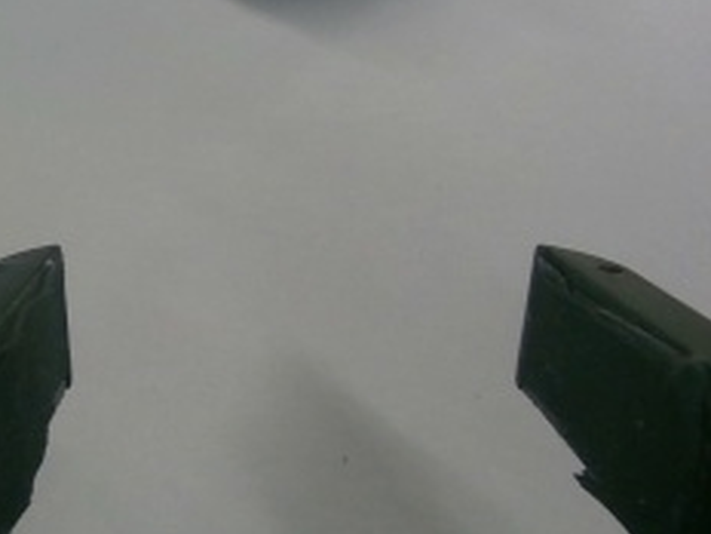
How far away from the viewer does the spot at pixel x=574, y=145 sit?
Answer:
19.5 cm or so.
How far does the spot at pixel x=363, y=151 lie from the point of view of this shot?
Answer:
About 18.4 cm from the camera.
Give me the range from the camera to the spot at pixel x=292, y=231.
Answer:
About 16.7 cm from the camera.
Can you tell if the spot at pixel x=19, y=16 is closer to the camera than the spot at pixel x=154, y=403?
Answer:
Nope.
what is distance of the spot at pixel x=375, y=317 to the camera
Answer:
Close to 15.7 cm.
Along the viewing direction, how far away is the spot at pixel x=681, y=240?
Answer:
About 18.1 cm.
